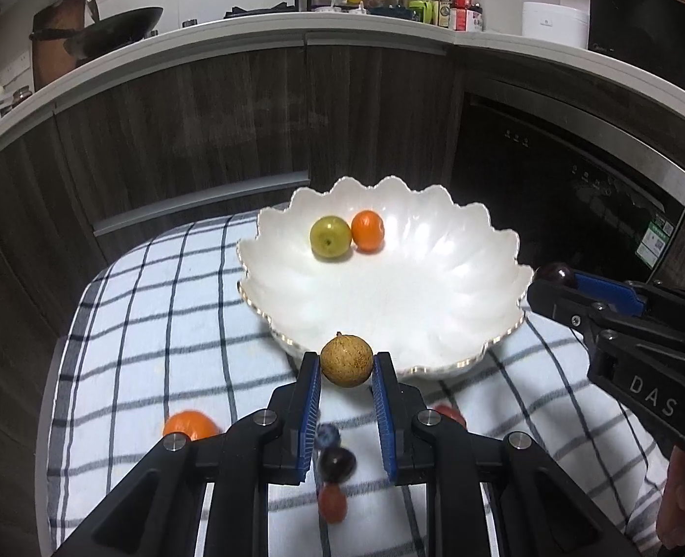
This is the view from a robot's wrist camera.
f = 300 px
[INFO] more remote of the tan fruit @ (346, 359) and the blueberry @ (326, 435): the blueberry
[INFO] which nearer point (573, 452) or point (158, 81): point (573, 452)
[INFO] distance from the small orange @ (366, 231) to the green fruit @ (330, 237): 44 mm
